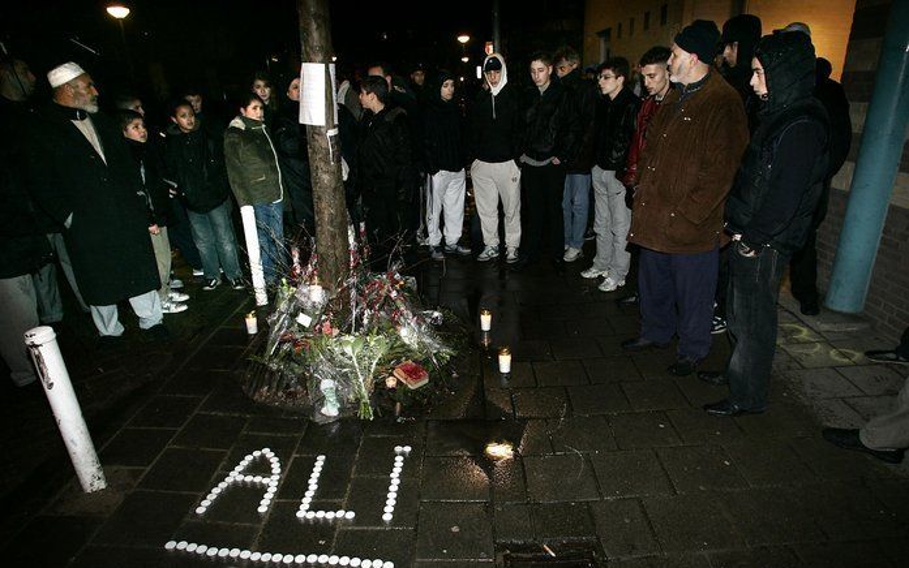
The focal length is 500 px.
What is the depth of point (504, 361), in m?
4.184
